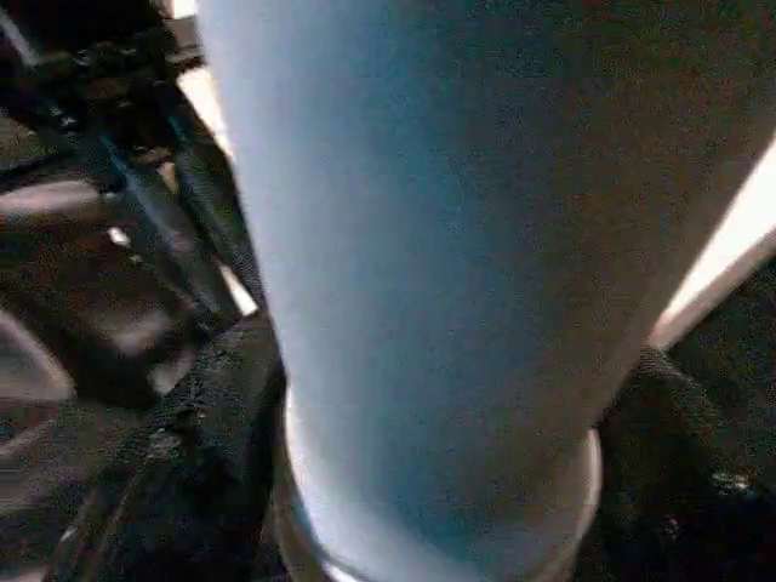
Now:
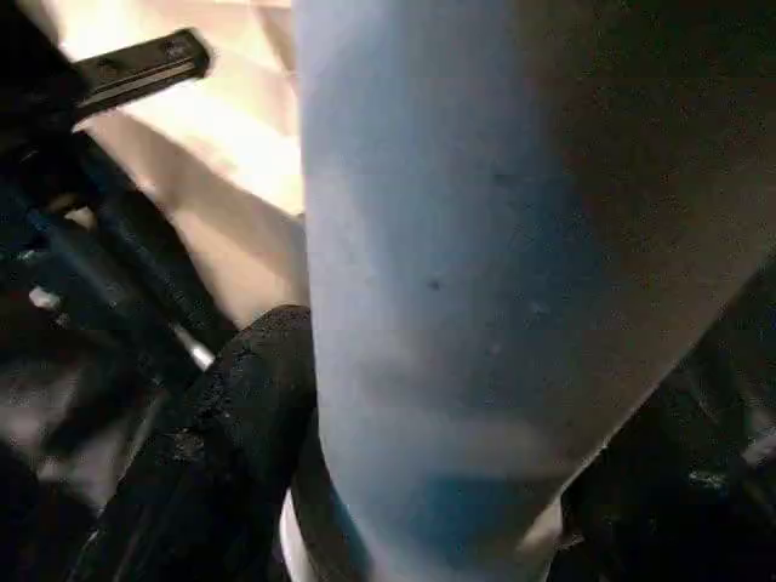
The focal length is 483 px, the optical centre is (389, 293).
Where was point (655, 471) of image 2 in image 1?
on the gripper
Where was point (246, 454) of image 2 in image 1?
on the gripper
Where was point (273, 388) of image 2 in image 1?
on the gripper
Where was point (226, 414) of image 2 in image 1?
on the gripper
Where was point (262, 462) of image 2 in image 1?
on the gripper
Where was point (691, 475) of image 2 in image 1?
on the gripper
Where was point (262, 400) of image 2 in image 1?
on the gripper
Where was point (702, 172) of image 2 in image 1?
on the gripper
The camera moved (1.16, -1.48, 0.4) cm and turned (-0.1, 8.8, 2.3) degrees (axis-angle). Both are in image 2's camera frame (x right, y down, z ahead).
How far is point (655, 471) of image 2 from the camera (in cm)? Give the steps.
Same point in image 1: it moves with the camera, so can't triangulate
Depth by eye ≈ 6.7 cm
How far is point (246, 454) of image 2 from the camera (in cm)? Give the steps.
Same point in image 1: it moves with the camera, so can't triangulate
Depth by eye ≈ 6.8 cm
